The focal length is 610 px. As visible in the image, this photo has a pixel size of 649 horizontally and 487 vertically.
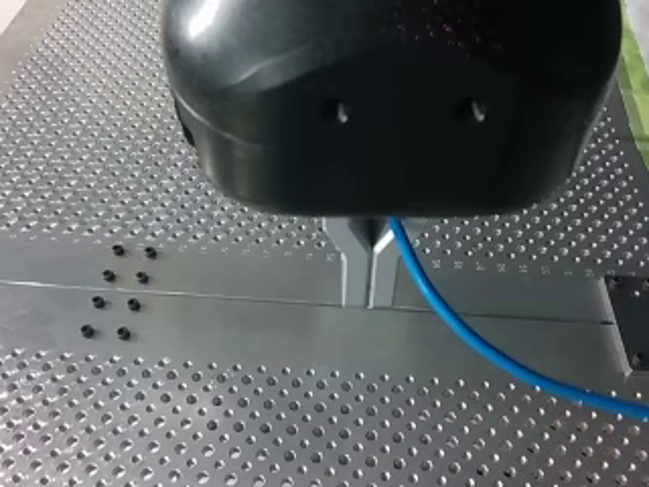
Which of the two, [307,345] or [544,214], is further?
[544,214]

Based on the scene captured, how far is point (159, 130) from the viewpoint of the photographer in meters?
0.695

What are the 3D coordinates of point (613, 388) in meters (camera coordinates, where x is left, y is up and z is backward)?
(-0.231, -0.116, -0.492)

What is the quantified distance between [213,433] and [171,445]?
0.032 m

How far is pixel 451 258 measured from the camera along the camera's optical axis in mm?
578

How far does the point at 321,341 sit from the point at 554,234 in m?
0.260

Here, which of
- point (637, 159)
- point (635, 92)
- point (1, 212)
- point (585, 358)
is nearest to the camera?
point (585, 358)

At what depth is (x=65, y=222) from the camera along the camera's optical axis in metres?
0.598

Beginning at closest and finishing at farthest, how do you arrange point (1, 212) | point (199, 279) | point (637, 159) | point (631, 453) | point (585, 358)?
point (631, 453) → point (585, 358) → point (199, 279) → point (1, 212) → point (637, 159)

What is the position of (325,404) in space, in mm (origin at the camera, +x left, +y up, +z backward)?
(-1, -125, -474)

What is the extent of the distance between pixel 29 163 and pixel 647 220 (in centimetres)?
63.7

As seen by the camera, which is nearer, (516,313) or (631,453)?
(631,453)

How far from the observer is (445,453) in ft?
1.480

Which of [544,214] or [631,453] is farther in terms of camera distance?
[544,214]

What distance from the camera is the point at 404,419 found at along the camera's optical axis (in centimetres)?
46.8

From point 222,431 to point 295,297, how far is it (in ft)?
0.447

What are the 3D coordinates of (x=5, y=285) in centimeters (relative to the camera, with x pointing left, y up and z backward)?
(28.2, -3.7, -54.5)

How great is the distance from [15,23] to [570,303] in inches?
30.77

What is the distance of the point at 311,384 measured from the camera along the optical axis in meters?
0.486

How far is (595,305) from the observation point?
546 millimetres

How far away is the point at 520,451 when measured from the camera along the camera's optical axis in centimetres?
45.4

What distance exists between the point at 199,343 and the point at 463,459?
22.7 cm

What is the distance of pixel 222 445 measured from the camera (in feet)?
1.476
